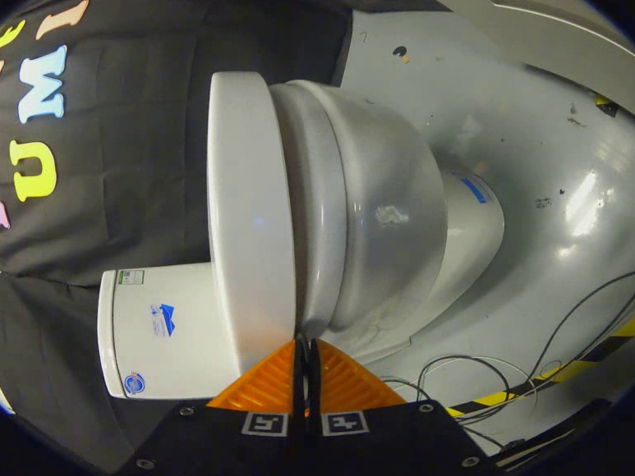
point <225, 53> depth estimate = 0.65 m
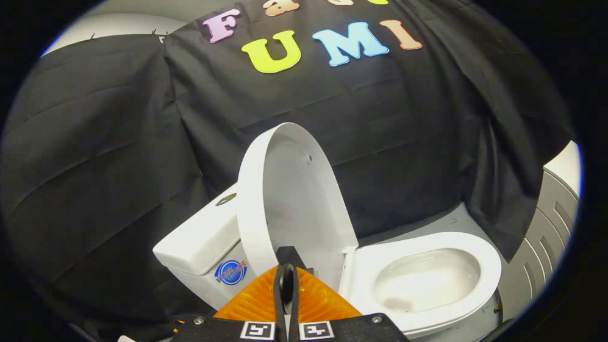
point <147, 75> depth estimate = 0.73 m
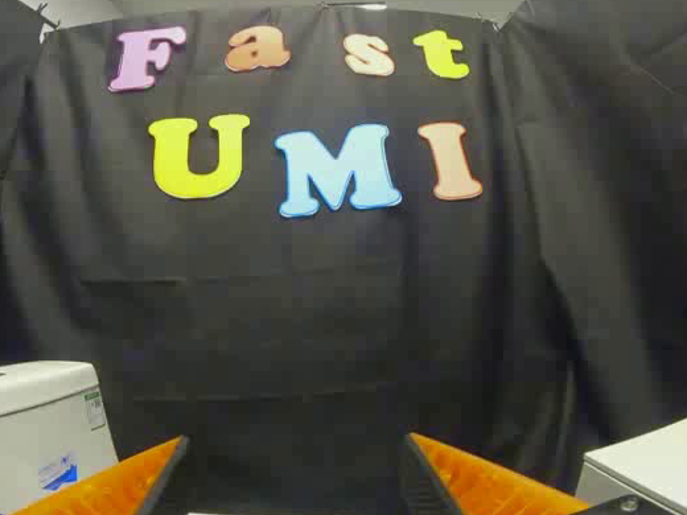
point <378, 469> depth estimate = 1.09 m
